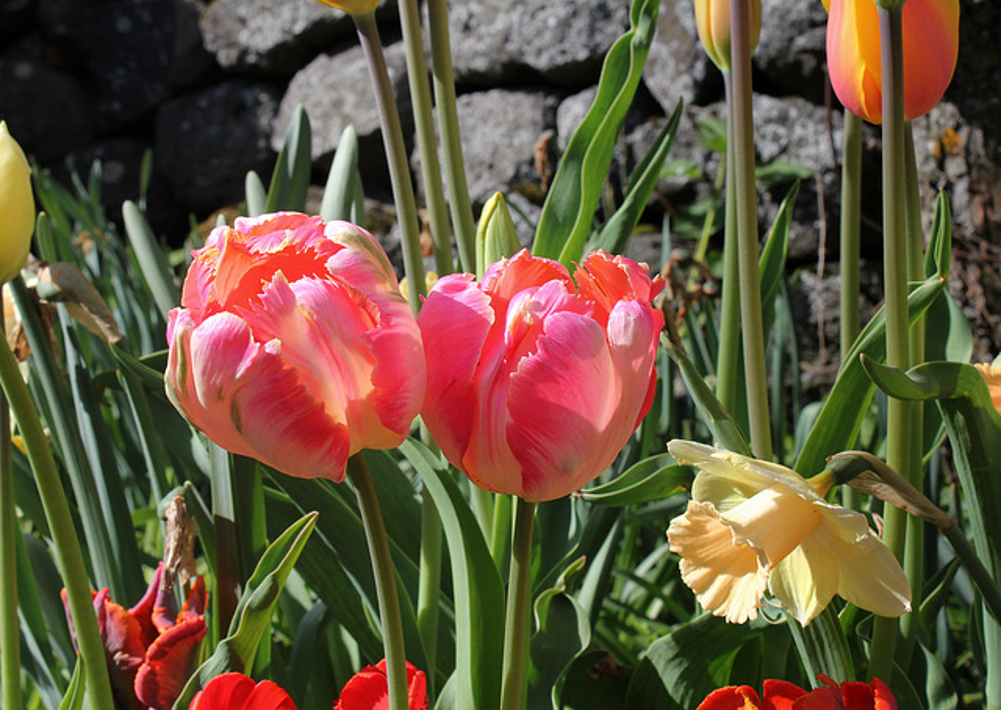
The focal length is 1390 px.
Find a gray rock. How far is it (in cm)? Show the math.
Location: (346, 105)
Edge pixels: (279, 113), (409, 99)
Apparent size = √((409 − 279)² + (113 − 99)²) = 131 px
Physical size ≈ 22.6 cm
Distance from the camera = focal length × physical size / apparent size = 1390 × 22.6 / 131 = 239.8 cm
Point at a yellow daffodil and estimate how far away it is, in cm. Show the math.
Location: (778, 543)
Edge pixels: (690, 505), (909, 599)
Apparent size = √((909 − 690)² + (599 − 505)²) = 238 px
Physical size ≈ 7.8 cm
Distance from the camera = focal length × physical size / apparent size = 1390 × 7.8 / 238 = 45.6 cm
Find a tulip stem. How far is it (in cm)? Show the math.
Location: (850, 252)
Edge pixels: (850, 111), (850, 505)
Apparent size = 505 − 111 = 394 px
Physical size ≈ 18.0 cm
Distance from the camera = focal length × physical size / apparent size = 1390 × 18.0 / 394 = 63.5 cm
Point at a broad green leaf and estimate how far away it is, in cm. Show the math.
Location: (856, 387)
Edge pixels: (803, 474), (931, 277)
Apparent size = √((931 − 803)² + (474 − 277)²) = 235 px
Physical size ≈ 9.6 cm
Distance from the camera = focal length × physical size / apparent size = 1390 × 9.6 / 235 = 56.8 cm
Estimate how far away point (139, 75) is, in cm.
271.0
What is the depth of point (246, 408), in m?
0.413
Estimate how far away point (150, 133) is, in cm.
277.3
